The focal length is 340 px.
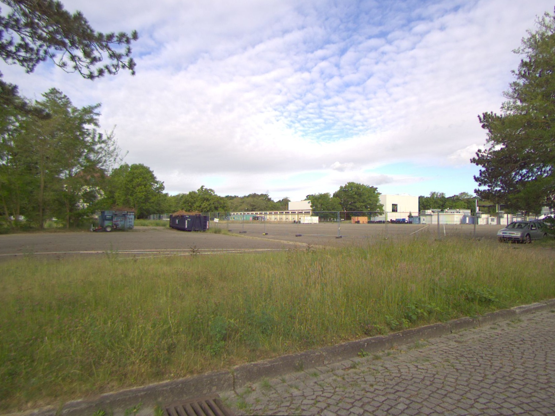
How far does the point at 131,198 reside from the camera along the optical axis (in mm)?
72337

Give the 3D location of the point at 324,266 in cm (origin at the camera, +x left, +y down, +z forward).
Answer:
(-85, 102, 618)

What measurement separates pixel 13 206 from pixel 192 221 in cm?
1409

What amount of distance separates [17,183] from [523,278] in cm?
2781

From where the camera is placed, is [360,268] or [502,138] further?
[502,138]

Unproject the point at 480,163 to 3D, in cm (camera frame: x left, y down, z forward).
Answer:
(-1734, -364, 2923)

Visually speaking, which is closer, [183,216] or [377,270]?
[377,270]

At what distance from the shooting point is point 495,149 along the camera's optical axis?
2420cm

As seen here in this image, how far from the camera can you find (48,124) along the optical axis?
2527cm

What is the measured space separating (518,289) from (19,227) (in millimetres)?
30347

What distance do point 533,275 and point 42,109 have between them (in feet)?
48.2

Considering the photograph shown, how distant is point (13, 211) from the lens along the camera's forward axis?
25.5m

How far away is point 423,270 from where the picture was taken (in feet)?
20.7

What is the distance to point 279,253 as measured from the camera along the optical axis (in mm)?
9692

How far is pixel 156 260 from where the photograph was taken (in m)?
8.33

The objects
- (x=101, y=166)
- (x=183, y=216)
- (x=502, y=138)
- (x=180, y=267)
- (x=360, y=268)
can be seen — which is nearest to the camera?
(x=360, y=268)

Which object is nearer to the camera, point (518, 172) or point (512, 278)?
point (512, 278)

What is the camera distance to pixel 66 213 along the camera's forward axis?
26679 mm

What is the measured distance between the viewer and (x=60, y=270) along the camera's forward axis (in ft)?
21.6

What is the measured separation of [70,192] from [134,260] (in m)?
22.0

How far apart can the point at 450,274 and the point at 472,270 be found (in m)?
0.39

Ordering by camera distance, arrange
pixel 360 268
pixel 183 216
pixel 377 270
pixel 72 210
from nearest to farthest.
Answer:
1. pixel 360 268
2. pixel 377 270
3. pixel 72 210
4. pixel 183 216

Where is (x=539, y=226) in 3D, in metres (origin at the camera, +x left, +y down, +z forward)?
(-16.20, 1.13, 21.09)
